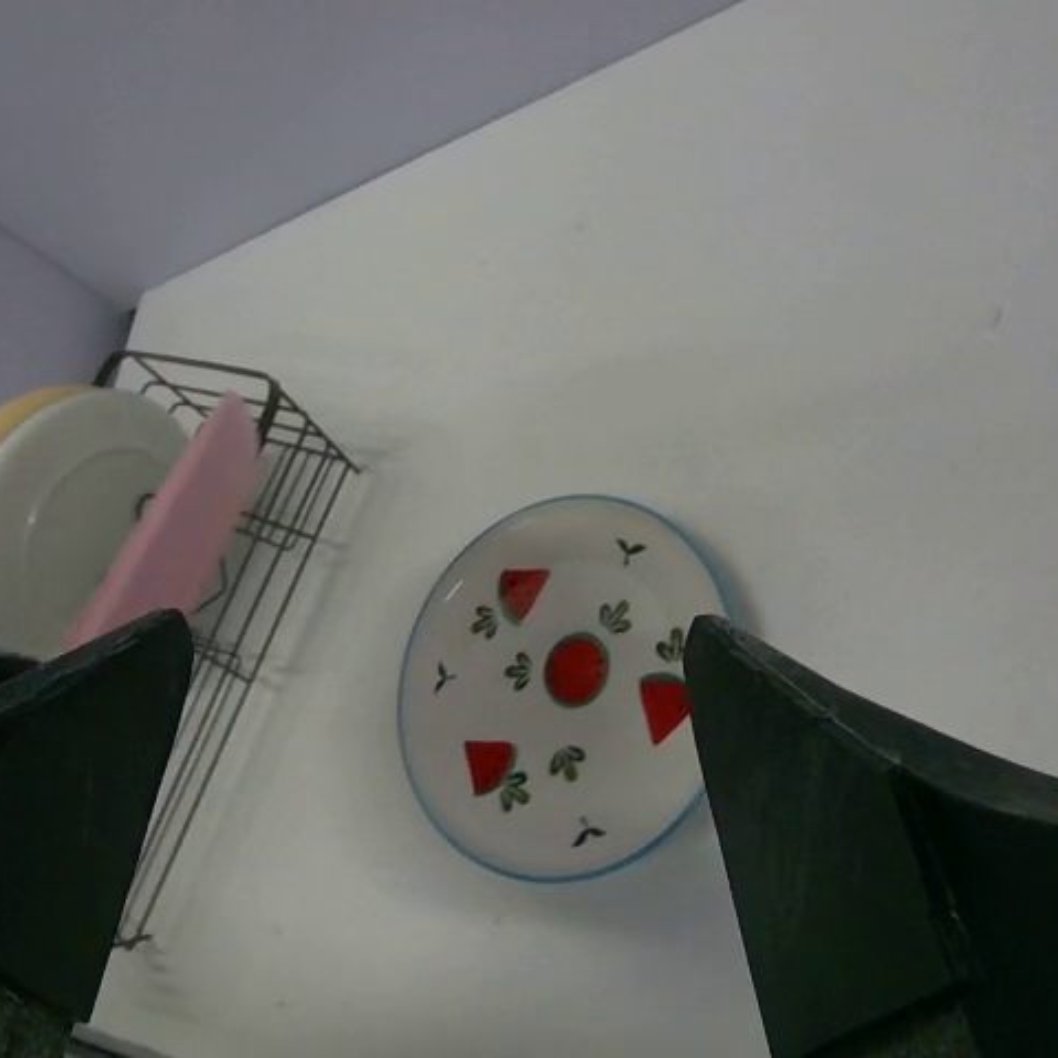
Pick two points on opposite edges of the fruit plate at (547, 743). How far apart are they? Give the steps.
Real size ≈ 20.8 cm
Opposite edges: (533, 880), (581, 496)
Size in the image = √((581 - 533)² + (880 - 496)²) = 387 px
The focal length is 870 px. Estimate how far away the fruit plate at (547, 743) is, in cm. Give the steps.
Distance from the camera = focal length × real size / size in the image = 870 × 20.8 / 387 = 46.8 cm
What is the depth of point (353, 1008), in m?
0.475
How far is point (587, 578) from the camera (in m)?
0.480
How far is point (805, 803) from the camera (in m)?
0.097
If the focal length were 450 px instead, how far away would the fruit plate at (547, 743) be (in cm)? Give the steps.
Distance from the camera = focal length × real size / size in the image = 450 × 20.8 / 387 = 24.2 cm
